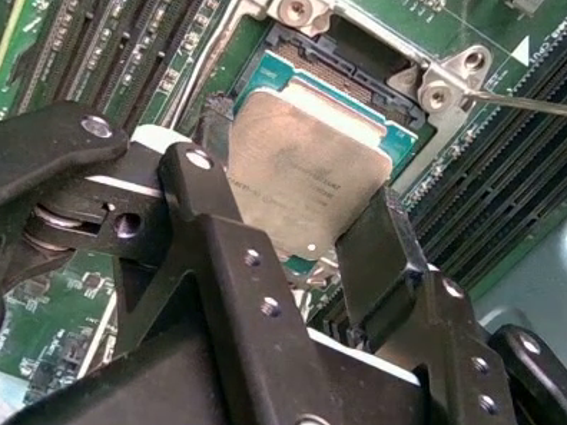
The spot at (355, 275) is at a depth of 0.145 metres.
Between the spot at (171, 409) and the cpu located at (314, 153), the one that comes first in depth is the spot at (171, 409).
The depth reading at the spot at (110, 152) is 0.102 metres.
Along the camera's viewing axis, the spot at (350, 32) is 0.151 metres out.
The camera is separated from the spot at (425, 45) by 0.155 metres.
